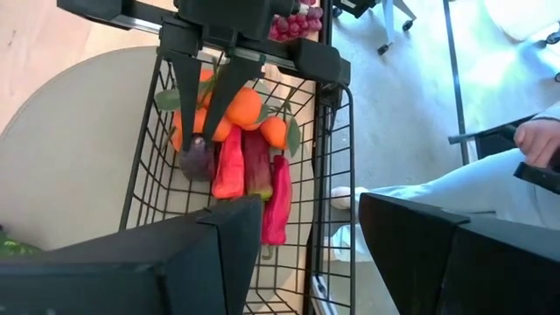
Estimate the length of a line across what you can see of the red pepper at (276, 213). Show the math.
Real size ≈ 12.2 cm
Edge pixels: (272, 244), (284, 158)
Apparent size = √((284 − 272)² + (244 − 158)²) = 87 px
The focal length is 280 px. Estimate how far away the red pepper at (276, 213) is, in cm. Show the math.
Depth = focal length × real size ÷ apparent size = 280 × 12.2 ÷ 87 = 39.3 cm
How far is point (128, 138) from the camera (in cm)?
34.9
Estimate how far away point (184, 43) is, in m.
0.20
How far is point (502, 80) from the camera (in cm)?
281.4
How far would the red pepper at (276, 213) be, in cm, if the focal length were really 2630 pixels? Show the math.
Depth = focal length × real size ÷ apparent size = 2630 × 12.2 ÷ 87 = 368.8 cm
